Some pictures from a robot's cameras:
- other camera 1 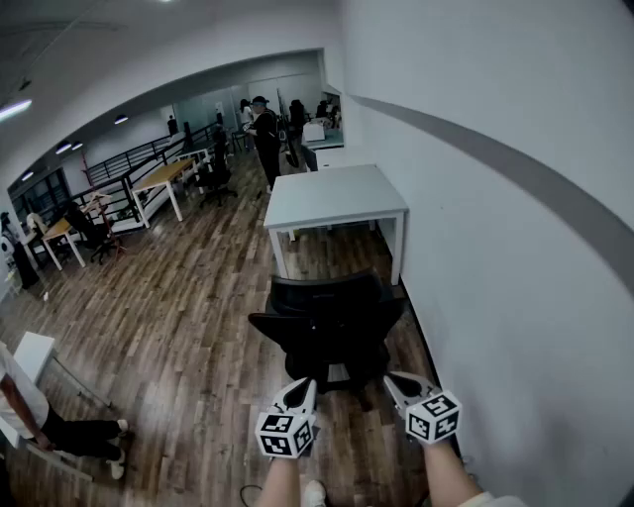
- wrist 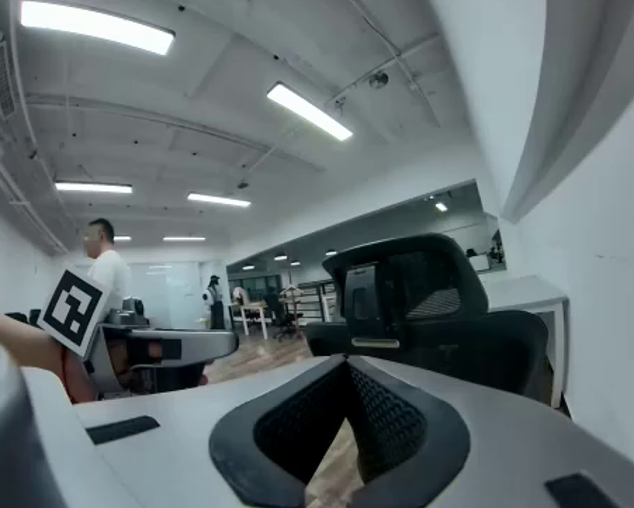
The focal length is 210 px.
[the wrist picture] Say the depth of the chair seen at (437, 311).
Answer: 0.33 meters
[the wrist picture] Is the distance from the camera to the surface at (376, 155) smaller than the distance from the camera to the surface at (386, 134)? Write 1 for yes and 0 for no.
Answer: 0
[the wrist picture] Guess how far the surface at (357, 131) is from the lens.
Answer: 3.30 meters
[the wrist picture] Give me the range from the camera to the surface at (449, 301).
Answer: 0.33 meters
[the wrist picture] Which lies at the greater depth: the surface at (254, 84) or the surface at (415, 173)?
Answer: the surface at (415, 173)
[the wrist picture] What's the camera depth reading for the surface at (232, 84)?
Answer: 2.15 meters
